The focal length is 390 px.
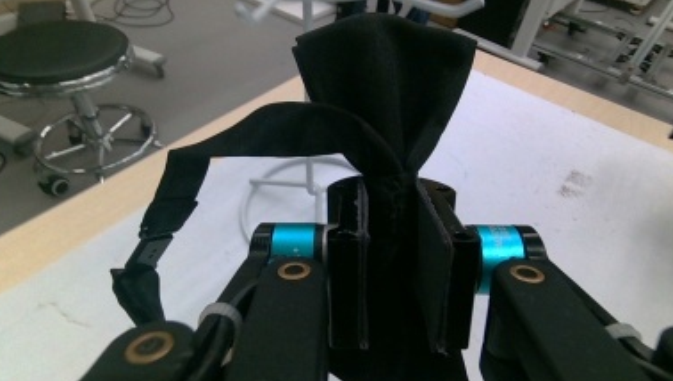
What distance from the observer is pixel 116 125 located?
1.212 m

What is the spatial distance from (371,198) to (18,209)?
136.7cm

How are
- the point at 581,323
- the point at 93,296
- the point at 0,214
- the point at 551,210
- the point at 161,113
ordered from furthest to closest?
the point at 161,113 > the point at 0,214 > the point at 551,210 > the point at 93,296 > the point at 581,323

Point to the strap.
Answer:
[205, 157]

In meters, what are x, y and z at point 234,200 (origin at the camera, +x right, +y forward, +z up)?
(-0.092, 0.354, -0.009)

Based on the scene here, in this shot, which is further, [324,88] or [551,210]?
[551,210]

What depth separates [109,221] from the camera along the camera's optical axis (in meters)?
0.351

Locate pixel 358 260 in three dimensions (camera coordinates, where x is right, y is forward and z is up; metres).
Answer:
(0.005, 0.080, -0.015)

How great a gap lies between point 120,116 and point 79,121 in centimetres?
12.2

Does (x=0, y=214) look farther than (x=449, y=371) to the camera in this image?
Yes

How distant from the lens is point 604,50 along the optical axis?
6.630 feet

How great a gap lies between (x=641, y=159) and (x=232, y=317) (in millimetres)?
522

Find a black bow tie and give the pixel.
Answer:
(387, 93)

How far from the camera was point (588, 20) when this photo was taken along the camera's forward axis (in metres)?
2.097

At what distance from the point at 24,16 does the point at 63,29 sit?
44.84 inches

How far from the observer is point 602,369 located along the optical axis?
0.047 metres

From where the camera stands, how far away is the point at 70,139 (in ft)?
4.031

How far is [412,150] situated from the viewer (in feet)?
0.292

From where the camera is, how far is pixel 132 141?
1220 mm
